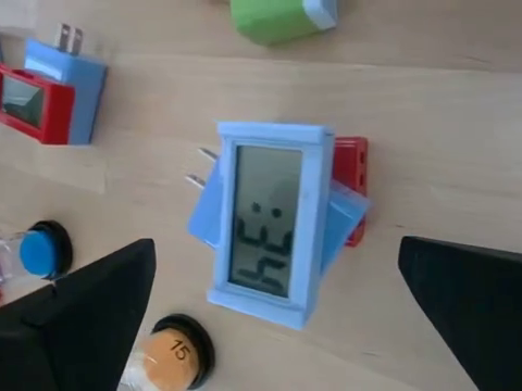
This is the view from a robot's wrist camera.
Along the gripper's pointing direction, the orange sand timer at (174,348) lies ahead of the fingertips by six centimetres.
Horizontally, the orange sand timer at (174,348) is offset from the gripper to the left.
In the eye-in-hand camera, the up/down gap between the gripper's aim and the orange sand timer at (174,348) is nine centimetres down.
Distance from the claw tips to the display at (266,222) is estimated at one centimetre.
